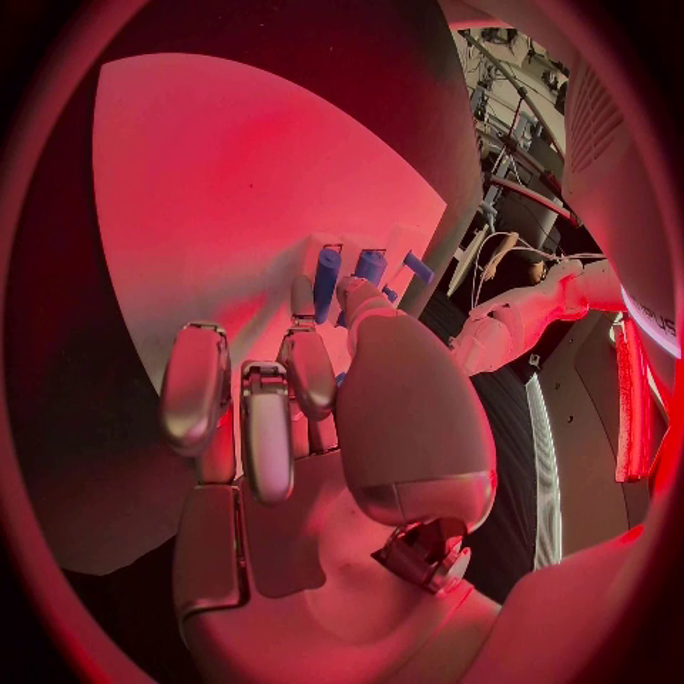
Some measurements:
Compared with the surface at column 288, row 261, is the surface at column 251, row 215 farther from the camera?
no
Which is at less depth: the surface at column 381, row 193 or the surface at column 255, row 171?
Pretty sure it's the surface at column 255, row 171.
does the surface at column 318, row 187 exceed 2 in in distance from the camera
yes
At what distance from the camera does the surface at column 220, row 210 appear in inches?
2.8 in from the camera.
